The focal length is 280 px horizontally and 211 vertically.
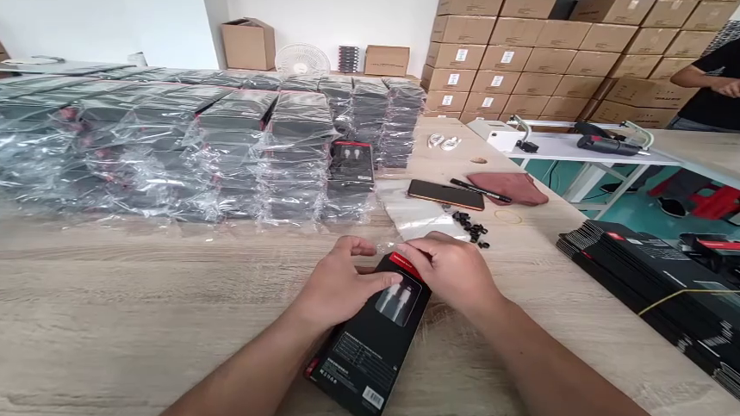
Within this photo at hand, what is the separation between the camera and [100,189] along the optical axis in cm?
41.7

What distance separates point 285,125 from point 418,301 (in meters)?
0.327

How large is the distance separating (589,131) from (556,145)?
155mm

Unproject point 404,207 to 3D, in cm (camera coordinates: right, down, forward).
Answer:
(6.8, -0.4, 57.3)

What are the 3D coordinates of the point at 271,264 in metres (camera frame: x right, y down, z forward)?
(-0.149, 0.110, 0.439)

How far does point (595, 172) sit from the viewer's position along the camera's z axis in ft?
4.731

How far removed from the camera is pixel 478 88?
2.098m

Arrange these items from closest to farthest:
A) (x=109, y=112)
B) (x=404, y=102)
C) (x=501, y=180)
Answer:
(x=109, y=112) → (x=404, y=102) → (x=501, y=180)

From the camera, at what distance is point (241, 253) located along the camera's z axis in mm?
450

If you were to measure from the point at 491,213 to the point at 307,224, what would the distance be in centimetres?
37.6

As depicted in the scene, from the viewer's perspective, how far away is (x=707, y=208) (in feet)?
6.671

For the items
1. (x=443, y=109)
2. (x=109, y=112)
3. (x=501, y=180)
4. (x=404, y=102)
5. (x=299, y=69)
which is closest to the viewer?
(x=109, y=112)

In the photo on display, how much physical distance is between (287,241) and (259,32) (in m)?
2.115

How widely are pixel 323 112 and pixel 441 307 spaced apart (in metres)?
0.379

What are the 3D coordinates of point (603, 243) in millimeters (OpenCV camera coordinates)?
(348, 65, 457)

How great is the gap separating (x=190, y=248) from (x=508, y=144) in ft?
3.411

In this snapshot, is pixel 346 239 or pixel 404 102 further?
pixel 404 102

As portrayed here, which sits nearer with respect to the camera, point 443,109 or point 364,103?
point 364,103

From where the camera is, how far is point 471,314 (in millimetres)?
326

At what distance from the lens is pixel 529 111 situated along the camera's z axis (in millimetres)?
2390

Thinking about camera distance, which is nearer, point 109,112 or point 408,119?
point 109,112

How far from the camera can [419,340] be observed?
376mm

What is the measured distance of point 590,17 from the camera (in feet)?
5.800
